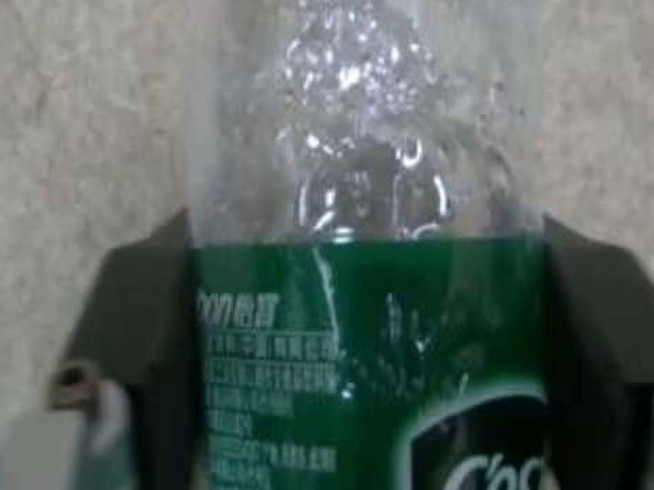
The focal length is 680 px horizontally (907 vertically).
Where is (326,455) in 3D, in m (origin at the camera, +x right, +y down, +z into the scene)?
(0.000, 0.021, 0.092)

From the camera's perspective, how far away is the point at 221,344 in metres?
0.101

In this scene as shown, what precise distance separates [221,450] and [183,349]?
0.013m

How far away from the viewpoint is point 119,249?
4.28 inches

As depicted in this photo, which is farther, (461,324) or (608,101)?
(608,101)

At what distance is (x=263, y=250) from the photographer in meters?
0.095

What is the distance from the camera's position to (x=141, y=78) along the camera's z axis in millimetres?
138

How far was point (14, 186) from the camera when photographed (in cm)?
13.3

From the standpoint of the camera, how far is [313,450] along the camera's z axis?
92 millimetres

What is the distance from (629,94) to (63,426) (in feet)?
0.448

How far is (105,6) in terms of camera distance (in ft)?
0.447

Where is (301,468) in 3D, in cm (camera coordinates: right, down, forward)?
(-0.4, 2.3, 9.3)

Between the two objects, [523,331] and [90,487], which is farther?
[523,331]

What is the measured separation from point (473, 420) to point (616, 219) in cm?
8.2

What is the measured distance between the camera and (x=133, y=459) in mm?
86

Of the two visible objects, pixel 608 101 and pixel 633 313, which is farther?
pixel 608 101

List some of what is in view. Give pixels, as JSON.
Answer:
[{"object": "clear green-labelled bottle", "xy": [362, 106]}]

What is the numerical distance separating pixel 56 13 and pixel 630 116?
0.419ft
